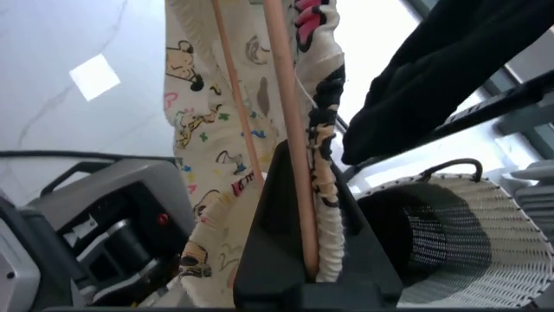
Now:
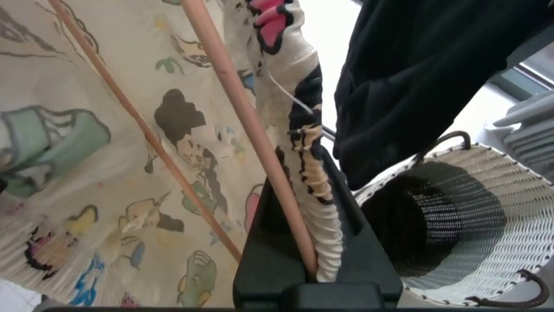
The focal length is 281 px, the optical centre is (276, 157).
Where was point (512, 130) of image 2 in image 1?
[527, 184]
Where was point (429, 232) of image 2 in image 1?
[413, 255]
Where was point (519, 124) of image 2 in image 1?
[537, 181]
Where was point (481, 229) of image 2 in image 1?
[464, 265]
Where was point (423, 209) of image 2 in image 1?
[414, 232]
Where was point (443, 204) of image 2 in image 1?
[435, 232]
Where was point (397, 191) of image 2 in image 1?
[395, 207]
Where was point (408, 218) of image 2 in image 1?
[396, 236]
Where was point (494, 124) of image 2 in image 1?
[512, 174]
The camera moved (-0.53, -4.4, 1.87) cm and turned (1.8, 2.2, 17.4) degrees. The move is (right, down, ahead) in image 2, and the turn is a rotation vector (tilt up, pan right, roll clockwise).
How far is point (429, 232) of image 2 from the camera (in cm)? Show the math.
Same point in image 1: (413, 255)
Lens distortion: small
Corrected for the turn = (413, 255) rotated by (-1.8, -2.2, -17.4) degrees = (425, 219)
Shift in y = 219 - 232 = -13 px
Pixels from centre = 219 - 157 = 62 px
Depth = (focal length * move down - pixels from centre * move ahead) / shift = (281 * (-4.4) - 62 * 1.87) / (-13) = (-1236.4 - 115.94) / (-13) = -1352.34 / (-13) = 104.0 cm
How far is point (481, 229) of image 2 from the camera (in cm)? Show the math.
Same point in image 1: (464, 265)
Lens distortion: small
Corrected for the turn = (464, 265) rotated by (-1.8, -2.2, -17.4) degrees = (475, 213)
Shift in y = 213 - 229 = -16 px
Pixels from centre = 213 - 157 = 56 px
Depth = (focal length * move down - pixels from centre * move ahead) / shift = (281 * (-4.4) - 56 * 1.87) / (-16) = (-1236.4 - 104.72) / (-16) = -1341.12 / (-16) = 83.8 cm
